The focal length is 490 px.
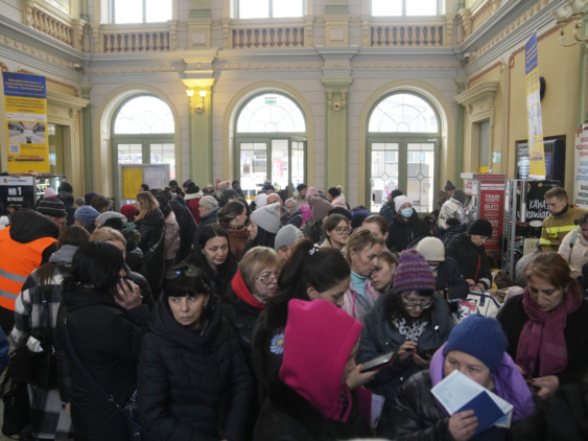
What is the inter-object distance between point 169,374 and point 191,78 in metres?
10.5

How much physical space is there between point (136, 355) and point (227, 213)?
6.61 feet

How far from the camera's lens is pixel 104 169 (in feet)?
40.5

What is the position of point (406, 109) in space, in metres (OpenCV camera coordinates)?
(2.77, -2.73, 11.87)

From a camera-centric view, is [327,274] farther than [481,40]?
No

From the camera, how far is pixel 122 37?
39.1 ft

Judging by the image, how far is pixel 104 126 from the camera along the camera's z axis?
40.4 ft

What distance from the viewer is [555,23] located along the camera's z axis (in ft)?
21.5

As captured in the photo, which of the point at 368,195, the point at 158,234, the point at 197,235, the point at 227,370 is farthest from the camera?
the point at 368,195

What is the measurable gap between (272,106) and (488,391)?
11069 millimetres

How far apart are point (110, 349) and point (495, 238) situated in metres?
6.34

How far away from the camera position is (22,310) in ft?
8.95

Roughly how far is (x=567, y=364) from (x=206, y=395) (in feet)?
5.53

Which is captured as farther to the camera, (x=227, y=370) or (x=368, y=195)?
(x=368, y=195)

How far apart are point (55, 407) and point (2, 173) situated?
623 cm

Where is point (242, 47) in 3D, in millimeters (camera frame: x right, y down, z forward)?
(-1209, -4092, 11524)

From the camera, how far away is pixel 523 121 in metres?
7.73

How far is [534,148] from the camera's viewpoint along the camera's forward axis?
5.73 meters

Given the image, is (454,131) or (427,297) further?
(454,131)

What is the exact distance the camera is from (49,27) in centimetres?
1063

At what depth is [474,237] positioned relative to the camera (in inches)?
167

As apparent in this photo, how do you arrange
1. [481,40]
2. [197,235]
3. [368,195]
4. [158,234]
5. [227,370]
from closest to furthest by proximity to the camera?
[227,370] < [197,235] < [158,234] < [481,40] < [368,195]

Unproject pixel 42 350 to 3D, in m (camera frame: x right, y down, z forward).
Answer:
(-1.40, 0.73, 2.74)
